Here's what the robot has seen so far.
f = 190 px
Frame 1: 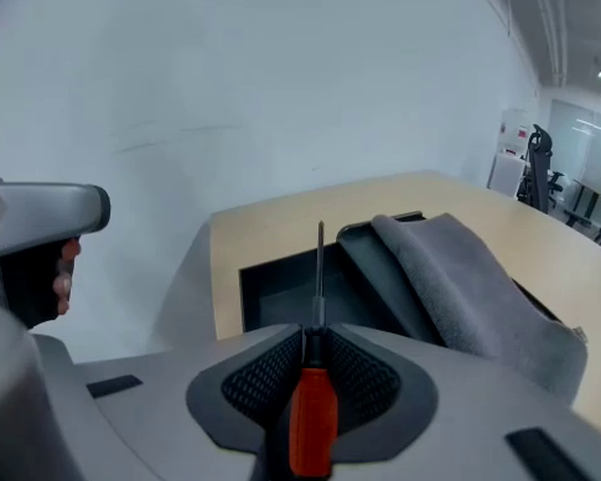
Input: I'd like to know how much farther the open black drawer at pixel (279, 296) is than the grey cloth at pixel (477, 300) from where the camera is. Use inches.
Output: 5.3 in
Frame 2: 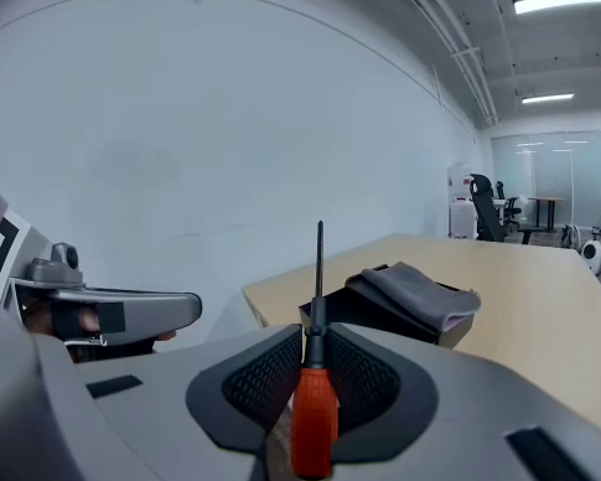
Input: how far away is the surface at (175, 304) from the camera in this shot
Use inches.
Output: 5.3 in
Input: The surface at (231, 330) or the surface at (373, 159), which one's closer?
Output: The surface at (231, 330)
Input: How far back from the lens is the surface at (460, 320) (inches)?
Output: 8.5 in
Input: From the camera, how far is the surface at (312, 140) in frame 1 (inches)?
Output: 20.8 in
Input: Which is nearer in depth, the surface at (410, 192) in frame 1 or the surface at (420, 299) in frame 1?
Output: The surface at (420, 299) in frame 1
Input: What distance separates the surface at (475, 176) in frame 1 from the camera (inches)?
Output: 39.6 in
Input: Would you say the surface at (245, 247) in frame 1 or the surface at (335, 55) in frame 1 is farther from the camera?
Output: The surface at (335, 55) in frame 1
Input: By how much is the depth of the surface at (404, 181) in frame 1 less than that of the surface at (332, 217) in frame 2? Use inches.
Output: 11.6 in
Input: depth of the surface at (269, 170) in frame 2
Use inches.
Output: 26.6 in
